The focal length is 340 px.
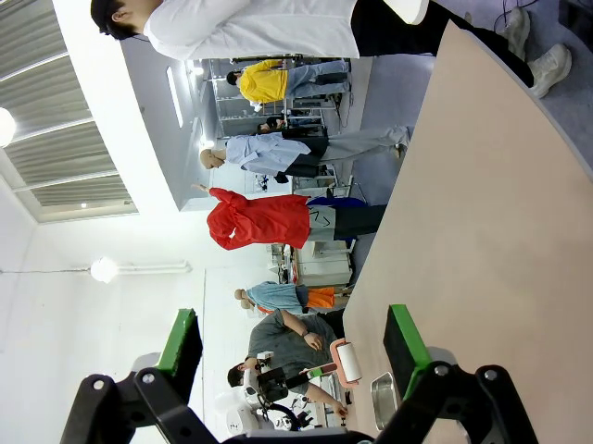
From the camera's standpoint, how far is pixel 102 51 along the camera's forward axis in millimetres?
2348

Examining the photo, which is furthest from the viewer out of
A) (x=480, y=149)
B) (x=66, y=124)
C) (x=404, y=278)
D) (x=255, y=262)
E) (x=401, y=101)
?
(x=255, y=262)

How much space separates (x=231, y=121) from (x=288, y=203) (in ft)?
10.42

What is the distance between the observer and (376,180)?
3.38 metres

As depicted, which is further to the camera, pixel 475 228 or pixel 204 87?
pixel 204 87

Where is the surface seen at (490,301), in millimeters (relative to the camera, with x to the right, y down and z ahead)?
(246, 94, 371)

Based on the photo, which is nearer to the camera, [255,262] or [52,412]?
[52,412]

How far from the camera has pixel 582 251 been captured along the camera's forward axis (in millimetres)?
220

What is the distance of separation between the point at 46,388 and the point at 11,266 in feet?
5.74

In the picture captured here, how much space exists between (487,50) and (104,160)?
4323 millimetres

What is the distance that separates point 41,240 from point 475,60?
566.9 centimetres

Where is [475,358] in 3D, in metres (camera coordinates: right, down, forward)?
(0.248, 0.182, 0.395)

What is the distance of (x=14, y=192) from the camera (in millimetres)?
3526

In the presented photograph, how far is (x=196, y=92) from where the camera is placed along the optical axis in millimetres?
4266

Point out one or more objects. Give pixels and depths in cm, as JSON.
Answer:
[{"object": "table", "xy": [482, 185], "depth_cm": 38.2}]

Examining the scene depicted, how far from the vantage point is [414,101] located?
2300 mm

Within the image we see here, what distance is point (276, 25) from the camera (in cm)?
88.2

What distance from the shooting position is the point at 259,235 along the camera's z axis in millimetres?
2698
